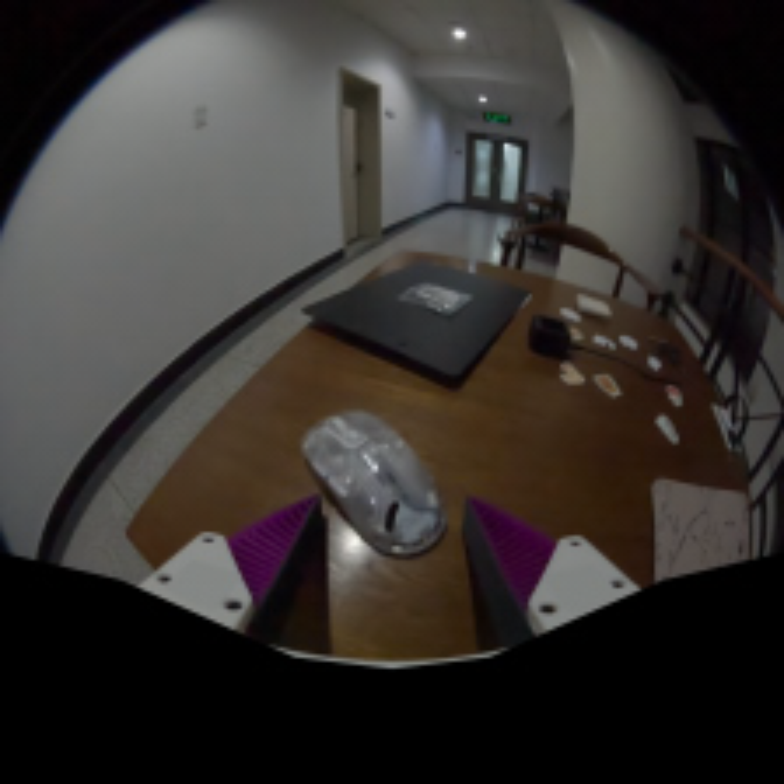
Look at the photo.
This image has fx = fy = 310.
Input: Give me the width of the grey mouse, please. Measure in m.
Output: 0.060
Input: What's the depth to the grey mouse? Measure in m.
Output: 0.188
